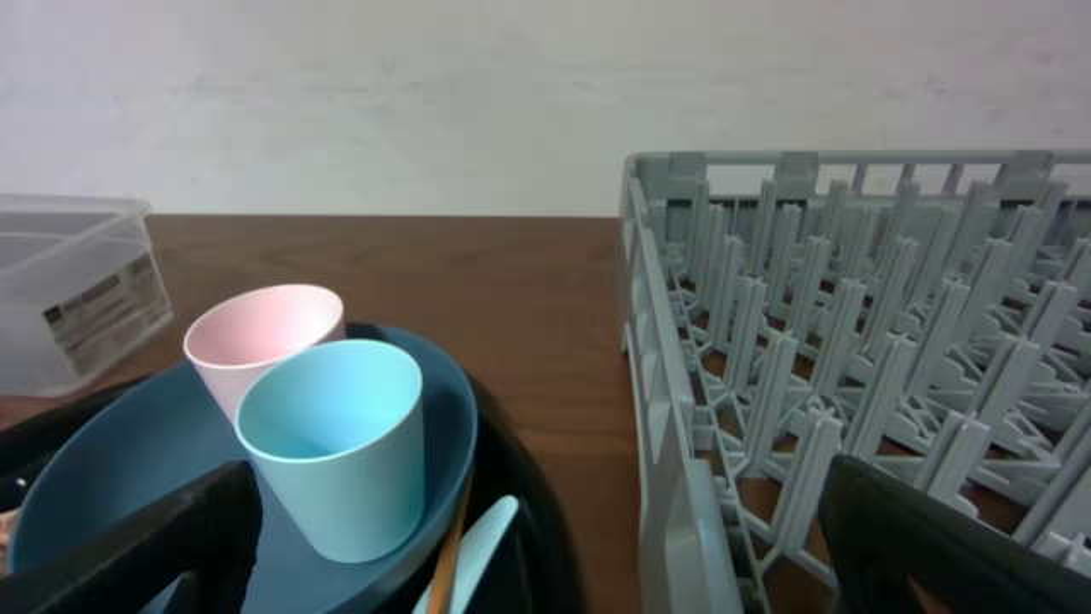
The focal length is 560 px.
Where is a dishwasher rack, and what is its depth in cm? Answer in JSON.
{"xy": [880, 295], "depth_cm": 34.9}
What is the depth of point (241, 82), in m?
0.56
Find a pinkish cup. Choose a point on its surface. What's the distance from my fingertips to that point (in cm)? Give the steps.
Where the fingertips would meet: pixel (539, 507), depth ≈ 9.5 cm
Pinkish cup: pixel (270, 323), depth ≈ 30.8 cm
Forward = object depth − fingertip depth = 30.8 − 9.5 = 21.3 cm
Right of the fingertips ≈ -15.1 cm
Down from the fingertips ≈ -2.4 cm
Total distance = √(forward² + right² + down²) = √(21.3² + (-15.1)² + (-2.4)²) = 26.2 cm
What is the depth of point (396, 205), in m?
0.61
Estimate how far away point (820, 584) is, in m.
0.24
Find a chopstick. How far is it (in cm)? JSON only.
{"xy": [449, 555], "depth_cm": 23.6}
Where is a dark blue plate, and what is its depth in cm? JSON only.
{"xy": [157, 440], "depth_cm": 29.5}
